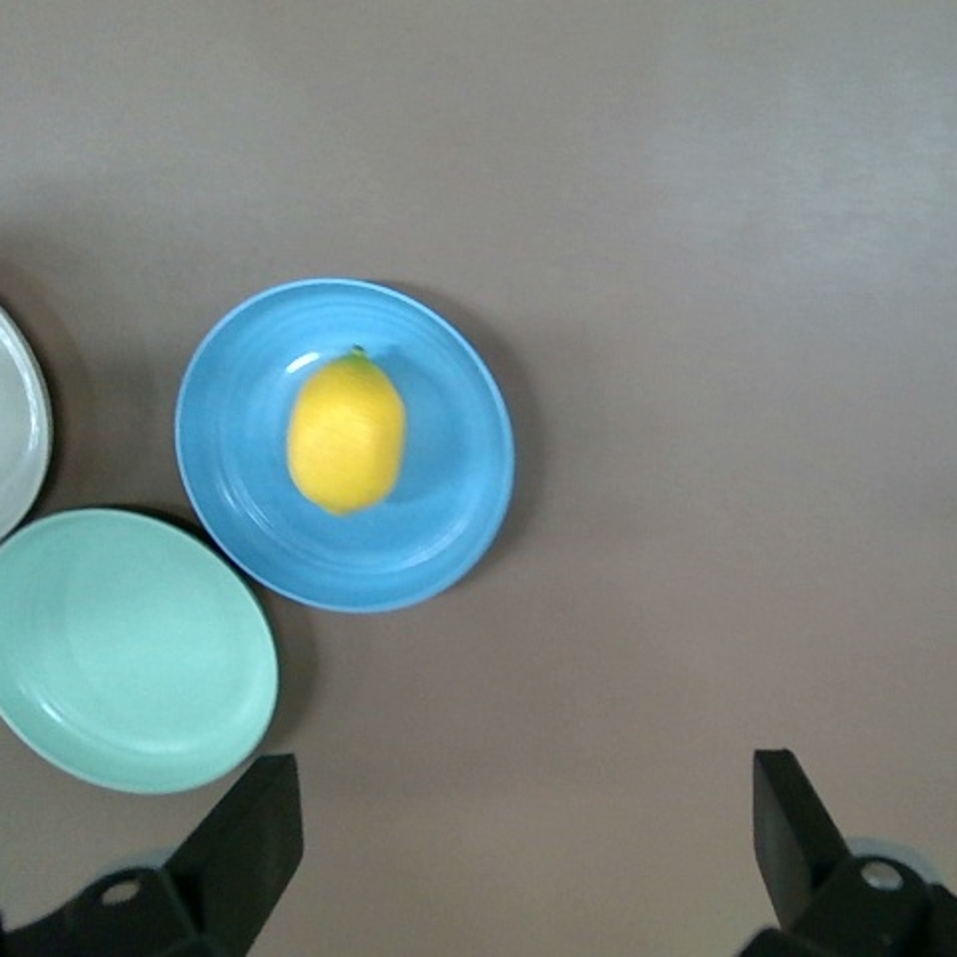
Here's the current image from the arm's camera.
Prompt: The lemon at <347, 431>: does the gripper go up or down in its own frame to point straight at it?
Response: Up.

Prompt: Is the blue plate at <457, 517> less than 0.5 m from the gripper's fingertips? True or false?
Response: True.

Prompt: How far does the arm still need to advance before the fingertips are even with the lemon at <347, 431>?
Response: 25 cm.

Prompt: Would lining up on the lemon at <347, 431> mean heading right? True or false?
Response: False.

